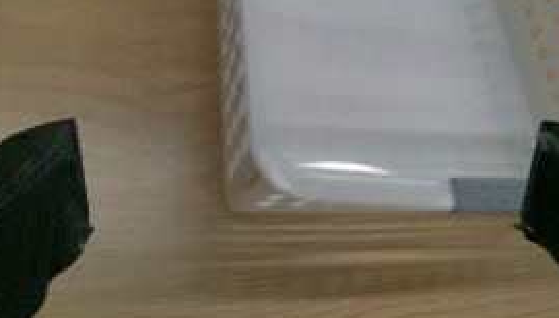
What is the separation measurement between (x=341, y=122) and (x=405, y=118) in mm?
40

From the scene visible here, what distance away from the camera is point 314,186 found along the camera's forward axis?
0.130 metres

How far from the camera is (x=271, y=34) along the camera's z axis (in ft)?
0.791

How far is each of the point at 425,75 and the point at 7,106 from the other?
22.0 centimetres

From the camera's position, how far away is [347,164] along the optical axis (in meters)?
0.229

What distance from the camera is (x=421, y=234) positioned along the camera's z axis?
231 millimetres

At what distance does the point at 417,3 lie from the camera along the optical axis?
28.4 centimetres

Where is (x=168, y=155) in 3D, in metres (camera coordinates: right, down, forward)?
(-0.051, -0.002, 0.203)

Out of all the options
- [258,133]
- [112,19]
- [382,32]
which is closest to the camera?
[258,133]

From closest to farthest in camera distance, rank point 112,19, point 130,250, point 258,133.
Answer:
point 258,133 → point 130,250 → point 112,19

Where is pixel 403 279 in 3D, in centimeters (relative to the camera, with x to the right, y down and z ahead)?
(5.9, 5.7, 22.0)

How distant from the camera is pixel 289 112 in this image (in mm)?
229

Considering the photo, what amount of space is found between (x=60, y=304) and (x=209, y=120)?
0.327ft

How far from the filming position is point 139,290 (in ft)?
0.598

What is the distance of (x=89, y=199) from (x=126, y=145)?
1.12 inches

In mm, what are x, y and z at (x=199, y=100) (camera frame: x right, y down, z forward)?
(-40, -29, 217)

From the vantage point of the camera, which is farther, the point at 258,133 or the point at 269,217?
the point at 269,217

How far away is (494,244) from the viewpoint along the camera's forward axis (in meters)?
0.242

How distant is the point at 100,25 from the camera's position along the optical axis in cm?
21.3

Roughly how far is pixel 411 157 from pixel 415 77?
0.052 metres

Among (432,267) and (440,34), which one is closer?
(432,267)

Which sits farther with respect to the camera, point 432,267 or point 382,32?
point 382,32

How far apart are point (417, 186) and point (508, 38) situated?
8.21 inches
